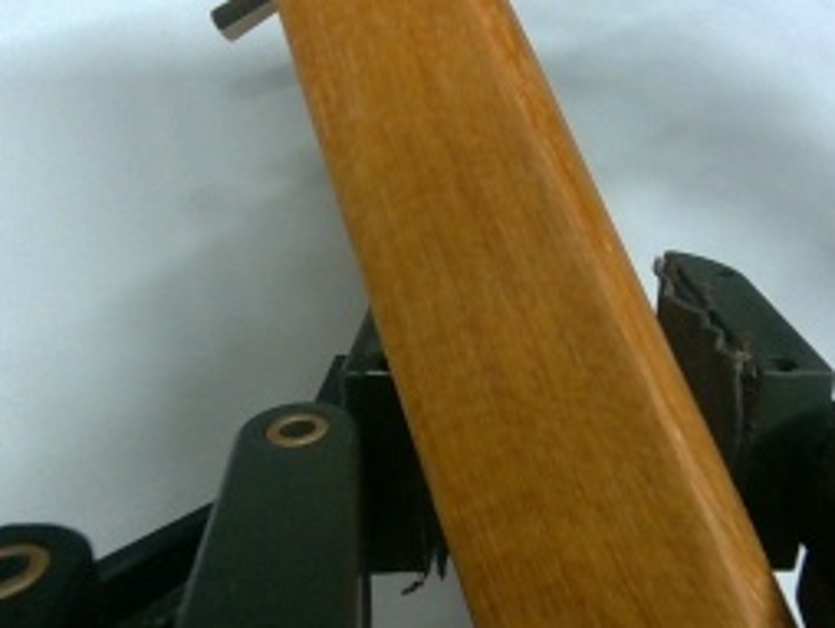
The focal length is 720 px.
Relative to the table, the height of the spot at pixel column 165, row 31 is 0.000 m.
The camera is 0.149 m above the table.
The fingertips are 0.064 m off the table.
